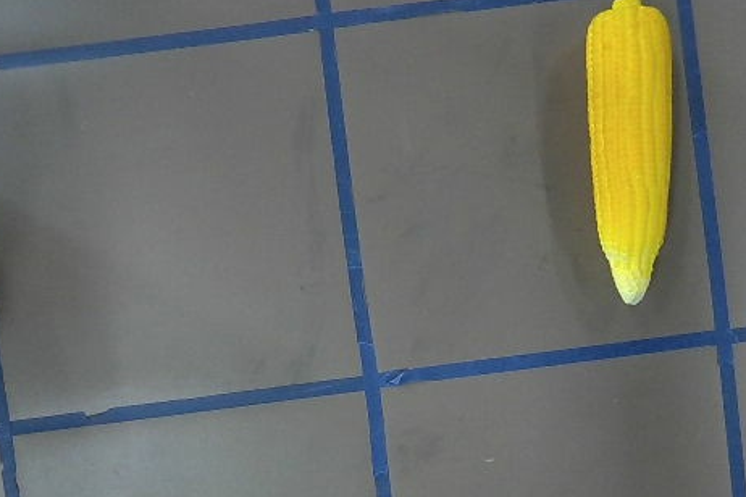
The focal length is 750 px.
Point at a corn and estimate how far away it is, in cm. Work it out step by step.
Pixel: (628, 34)
Endpoints: (591, 150), (670, 150)
Size in the image = 670 − 591 = 79 px
Actual size ≈ 4.6 cm
Depth = focal length × actual size ÷ size in the image = 750 × 4.6 ÷ 79 = 43.7 cm
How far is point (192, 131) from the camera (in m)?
0.488
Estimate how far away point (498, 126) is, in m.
0.490
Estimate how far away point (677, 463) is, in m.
0.500
